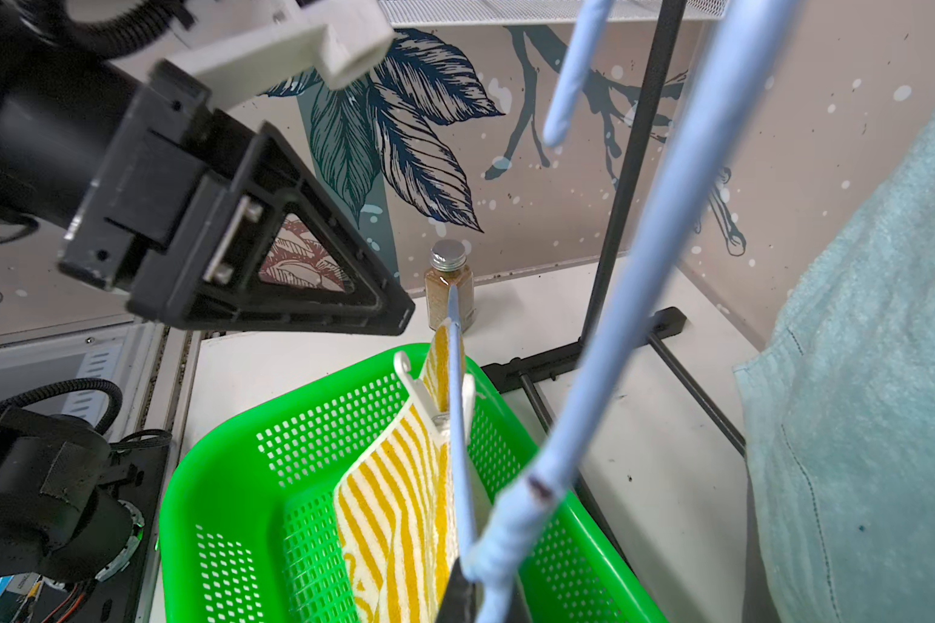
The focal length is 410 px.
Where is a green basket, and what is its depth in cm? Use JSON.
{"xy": [260, 603], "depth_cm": 32.5}
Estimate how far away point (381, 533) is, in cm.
26.4
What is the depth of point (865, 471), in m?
0.219
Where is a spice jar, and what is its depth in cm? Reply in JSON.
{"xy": [450, 270], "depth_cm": 47.8}
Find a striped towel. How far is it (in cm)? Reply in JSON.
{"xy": [393, 493], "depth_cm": 26.1}
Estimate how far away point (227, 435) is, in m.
0.340
